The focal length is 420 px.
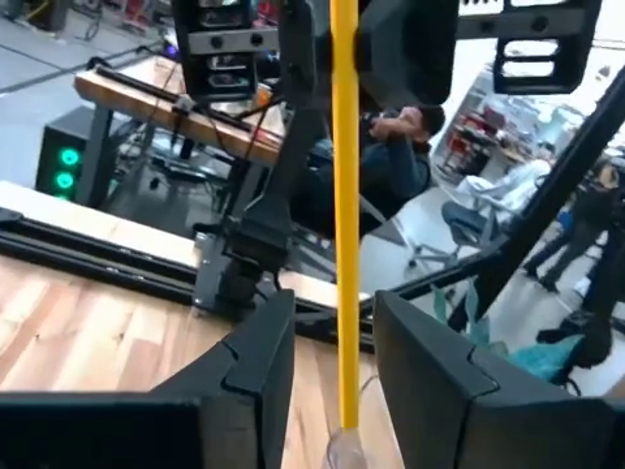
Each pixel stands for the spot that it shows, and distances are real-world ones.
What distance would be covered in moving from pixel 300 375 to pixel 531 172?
11.257ft

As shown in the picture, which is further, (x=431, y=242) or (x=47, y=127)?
(x=431, y=242)

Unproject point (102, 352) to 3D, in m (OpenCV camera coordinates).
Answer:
(-0.245, 0.137, 0.482)

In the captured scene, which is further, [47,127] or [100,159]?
[47,127]

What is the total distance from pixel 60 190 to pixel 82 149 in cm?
25.0

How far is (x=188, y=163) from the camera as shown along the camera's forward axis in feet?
9.350

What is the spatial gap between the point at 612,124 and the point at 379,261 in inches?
106.29

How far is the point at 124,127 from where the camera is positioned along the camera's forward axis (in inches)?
76.39

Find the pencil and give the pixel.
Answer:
(341, 210)

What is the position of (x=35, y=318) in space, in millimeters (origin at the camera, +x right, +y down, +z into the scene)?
(-325, 99, 482)

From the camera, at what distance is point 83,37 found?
5.188 metres

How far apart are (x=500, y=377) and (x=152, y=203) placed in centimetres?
254.5

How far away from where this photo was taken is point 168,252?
0.700 meters

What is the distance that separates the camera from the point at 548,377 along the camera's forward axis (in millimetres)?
497

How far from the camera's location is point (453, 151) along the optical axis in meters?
4.588

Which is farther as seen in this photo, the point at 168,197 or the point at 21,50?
the point at 21,50

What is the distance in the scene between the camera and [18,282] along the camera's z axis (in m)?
0.518

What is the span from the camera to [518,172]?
348.8cm
